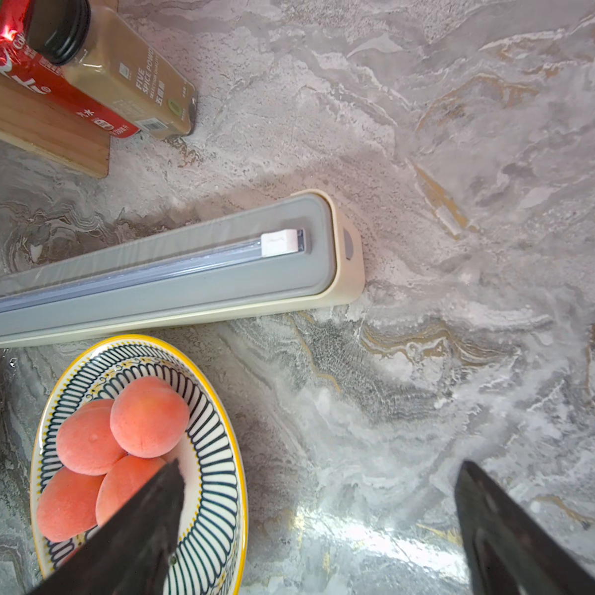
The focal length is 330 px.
Q1. When the plate at (206, 568) is dragged toward the photo's centre, which side of it trails, left or right?
A1. left

Q2. If someone blew on the plate at (206, 568) from the side facing away from the middle of the photo, which way would it drift in the image, left or right?
A2. right

